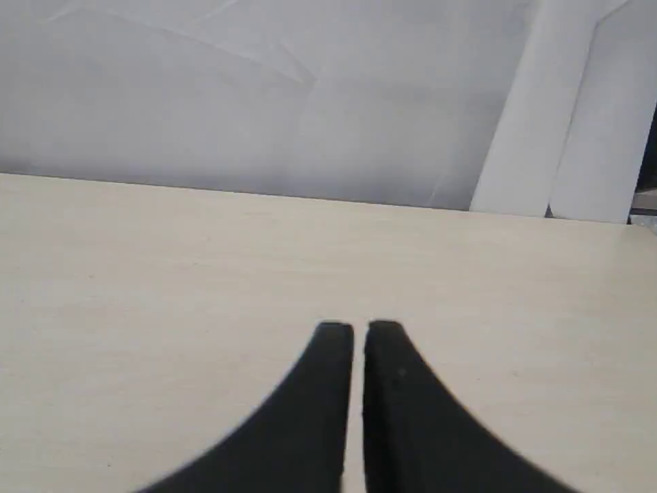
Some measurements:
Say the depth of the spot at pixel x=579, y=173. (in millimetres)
761 mm.
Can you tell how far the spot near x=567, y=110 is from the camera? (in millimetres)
715 mm.
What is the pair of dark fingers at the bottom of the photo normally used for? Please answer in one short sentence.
They are normally used for grasping and holding objects.
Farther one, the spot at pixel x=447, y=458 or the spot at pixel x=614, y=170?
The spot at pixel x=614, y=170.
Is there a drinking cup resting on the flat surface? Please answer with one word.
No
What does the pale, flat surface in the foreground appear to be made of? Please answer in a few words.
Light-coloured wood
